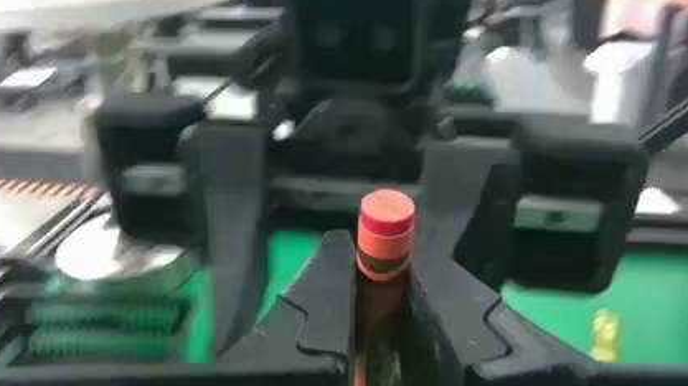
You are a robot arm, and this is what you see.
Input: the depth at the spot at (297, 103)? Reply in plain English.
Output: The distance from the camera to the spot at (297, 103) is 19.3 centimeters.
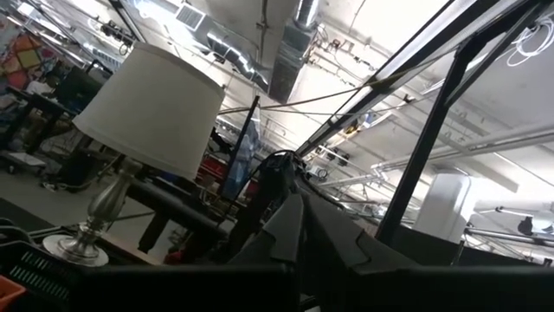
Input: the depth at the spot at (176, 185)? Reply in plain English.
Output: The distance from the camera to the spot at (176, 185) is 130.9 centimeters.
